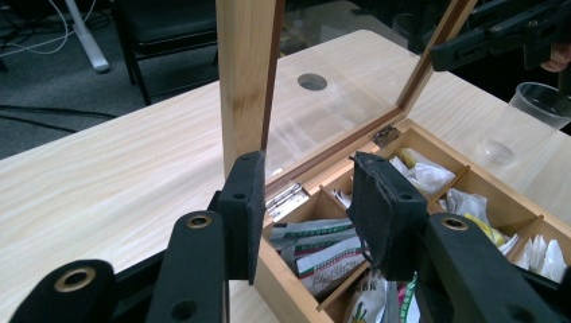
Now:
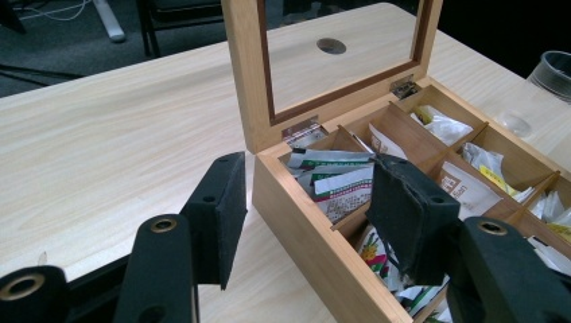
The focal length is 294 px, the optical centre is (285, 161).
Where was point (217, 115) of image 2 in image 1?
[200, 168]
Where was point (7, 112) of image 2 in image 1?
out of view
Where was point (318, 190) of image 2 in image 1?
[301, 268]
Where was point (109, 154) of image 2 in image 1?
[90, 223]
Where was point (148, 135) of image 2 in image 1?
[130, 198]
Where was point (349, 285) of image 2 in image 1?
out of view
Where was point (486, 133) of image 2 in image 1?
[468, 177]
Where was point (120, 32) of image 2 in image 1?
[104, 63]
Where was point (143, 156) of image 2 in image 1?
[125, 223]
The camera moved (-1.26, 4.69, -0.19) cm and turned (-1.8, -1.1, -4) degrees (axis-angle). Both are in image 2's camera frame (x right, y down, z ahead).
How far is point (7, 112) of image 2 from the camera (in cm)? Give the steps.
Same point in image 1: out of view, so can't triangulate
Depth by eye ~ 31.3 cm
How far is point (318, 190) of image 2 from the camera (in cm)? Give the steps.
Same point in image 1: (301, 268)
Lens distortion: small
With the camera's turn undone = (301, 268) rotated by (1.8, 1.1, 4) degrees = (299, 259)
Disparity in y = 259 - 190 = 69 px
Pixels from centre = 259 - 161 = 98 px
Depth = (focal length * move down - pixels from centre * move ahead) / disparity = (294 * 4.69 - 98 * (-0.19)) / 69 = (1378.86 - (-18.62)) / 69 = 1397.48 / 69 = 20.3 cm
